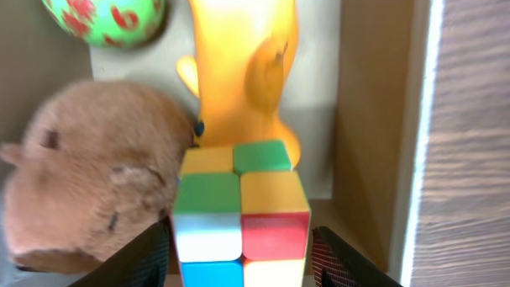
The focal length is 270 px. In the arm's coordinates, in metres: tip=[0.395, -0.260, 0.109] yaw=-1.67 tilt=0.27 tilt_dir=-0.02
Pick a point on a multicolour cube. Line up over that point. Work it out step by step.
Multicolour cube: pixel (242, 211)
Spot straight below the gripper: (239, 236)
Gap right in the picture ≈ 0.000 m
Gap up in the picture ≈ 0.009 m
Picture right, in the arm's axes = (cos(yaw), sin(yaw)) = (cos(-1.67), sin(-1.67)) = (-0.099, -0.995)
Picture up, in the arm's axes = (-sin(yaw), cos(yaw)) = (0.995, -0.099)
Move = gap right · picture right + gap up · picture up = 0.000 · (-0.099, -0.995) + 0.009 · (0.995, -0.099) = (0.009, -0.001) m
Target = tip + move = (0.395, -0.260) + (0.009, -0.001) = (0.404, -0.261) m
Distance to move = √(0.009² + (-0.001)²) = 0.009 m
Lined up before moving (within 0.02 m)? 0.009 < 0.02, so yes
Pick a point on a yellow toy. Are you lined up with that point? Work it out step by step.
Yellow toy: pixel (234, 76)
Spot straight below the gripper: (239, 236)
Gap right in the picture ≈ -0.005 m
Gap up in the picture ≈ 0.057 m
Picture right, in the arm's axes = (cos(yaw), sin(yaw)) = (cos(-1.67), sin(-1.67)) = (-0.099, -0.995)
Picture up, in the arm's axes = (-sin(yaw), cos(yaw)) = (0.995, -0.099)
Move = gap right · picture right + gap up · picture up = -0.005 · (-0.099, -0.995) + 0.057 · (0.995, -0.099) = (0.057, -0.001) m
Target = tip + move = (0.395, -0.260) + (0.057, -0.001) = (0.452, -0.261) m
Distance to move = √(0.057² + (-0.001)²) = 0.057 m
Lined up (within 0.02 m)? 0.057 ≥ 0.02, so no
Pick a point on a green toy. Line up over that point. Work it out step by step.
Green toy: pixel (111, 16)
Spot straight below the gripper: (239, 236)
Gap right in the picture ≈ -0.070 m
Gap up in the picture ≈ 0.087 m
Picture right, in the arm's axes = (cos(yaw), sin(yaw)) = (cos(-1.67), sin(-1.67)) = (-0.099, -0.995)
Picture up, in the arm's axes = (-sin(yaw), cos(yaw)) = (0.995, -0.099)
Move = gap right · picture right + gap up · picture up = -0.070 · (-0.099, -0.995) + 0.087 · (0.995, -0.099) = (0.093, 0.061) m
Target = tip + move = (0.395, -0.260) + (0.093, 0.061) = (0.488, -0.199) m
Distance to move = √(0.093² + 0.061²) = 0.111 m
Lined up before moving (within 0.02 m)? 0.111 ≥ 0.02, so no
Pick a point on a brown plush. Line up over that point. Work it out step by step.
Brown plush: pixel (91, 185)
Spot straight below the gripper: (239, 236)
Gap right in the picture ≈ -0.062 m
Gap up in the picture ≈ 0.010 m
Picture right, in the arm's axes = (cos(yaw), sin(yaw)) = (cos(-1.67), sin(-1.67)) = (-0.099, -0.995)
Picture up, in the arm's axes = (-sin(yaw), cos(yaw)) = (0.995, -0.099)
Move = gap right · picture right + gap up · picture up = -0.062 · (-0.099, -0.995) + 0.010 · (0.995, -0.099) = (0.016, 0.061) m
Target = tip + move = (0.395, -0.260) + (0.016, 0.061) = (0.411, -0.199) m
Distance to move = √(0.016² + 0.061²) = 0.063 m
Lined up before moving (within 0.02 m)? 0.063 ≥ 0.02, so no
